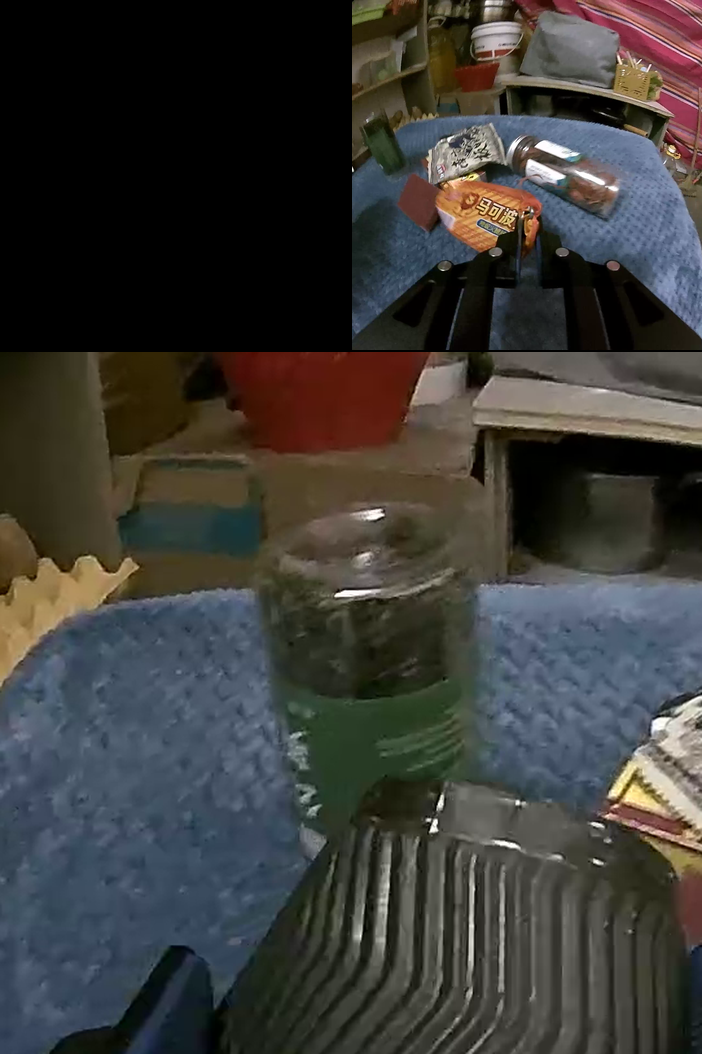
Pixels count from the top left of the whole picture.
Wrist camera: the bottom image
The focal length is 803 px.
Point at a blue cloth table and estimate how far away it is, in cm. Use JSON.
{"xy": [82, 825], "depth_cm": 29.3}
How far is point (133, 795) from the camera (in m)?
0.309
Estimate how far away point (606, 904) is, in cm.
10.6
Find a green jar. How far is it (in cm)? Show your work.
Pixel: (373, 669)
Edge pixels: (271, 681), (474, 649)
Size in pixels = sqrt((474 - 271)**2 + (681 - 649)**2) = 206 px
Real size ~ 5.2 cm
Depth = focal length * real size / size in pixels = 803 * 5.2 / 206 = 20.3 cm
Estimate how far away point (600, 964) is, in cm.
10.0
